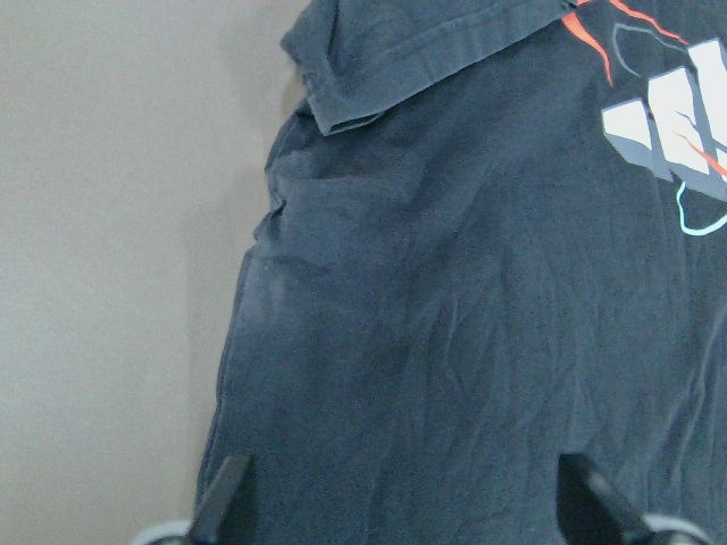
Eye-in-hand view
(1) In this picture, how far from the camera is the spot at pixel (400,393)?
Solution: approx. 23.0 centimeters
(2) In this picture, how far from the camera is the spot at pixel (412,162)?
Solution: approx. 24.7 centimeters
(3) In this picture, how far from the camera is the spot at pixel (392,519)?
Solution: approx. 21.9 centimeters
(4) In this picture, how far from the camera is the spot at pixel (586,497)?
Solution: approx. 11.6 centimeters
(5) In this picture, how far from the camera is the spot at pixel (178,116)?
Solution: approx. 22.0 centimeters
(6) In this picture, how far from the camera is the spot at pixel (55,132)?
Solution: approx. 20.0 centimeters
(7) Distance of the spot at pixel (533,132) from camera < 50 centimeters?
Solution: yes
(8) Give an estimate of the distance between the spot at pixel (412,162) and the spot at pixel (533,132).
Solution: approx. 7.2 centimeters
